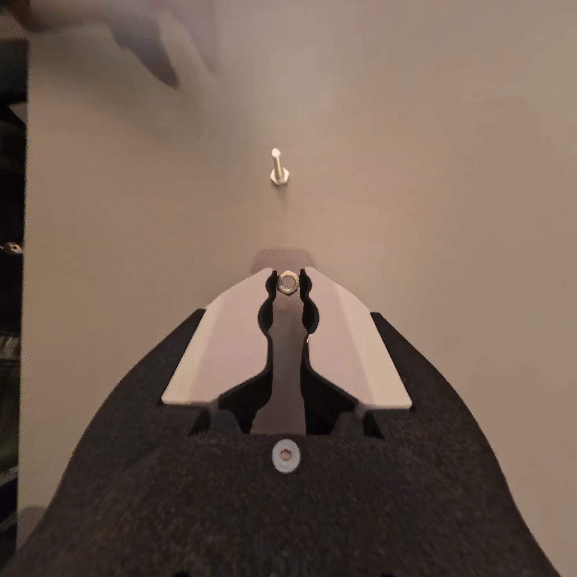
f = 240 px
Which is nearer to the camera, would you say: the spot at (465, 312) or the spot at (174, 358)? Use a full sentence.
Between the spot at (465, 312) and the spot at (174, 358), the one that comes first in depth is the spot at (174, 358).
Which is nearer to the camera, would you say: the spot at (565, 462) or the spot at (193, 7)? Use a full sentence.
Between the spot at (565, 462) and the spot at (193, 7), the one that comes first in depth is the spot at (565, 462).
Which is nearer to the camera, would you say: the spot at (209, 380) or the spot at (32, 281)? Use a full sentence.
Between the spot at (209, 380) and the spot at (32, 281), the one that comes first in depth is the spot at (209, 380).
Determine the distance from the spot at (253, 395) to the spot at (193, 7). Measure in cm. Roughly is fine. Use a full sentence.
The Euclidean distance from the spot at (253, 395) to the spot at (193, 7) measures 36 centimetres.
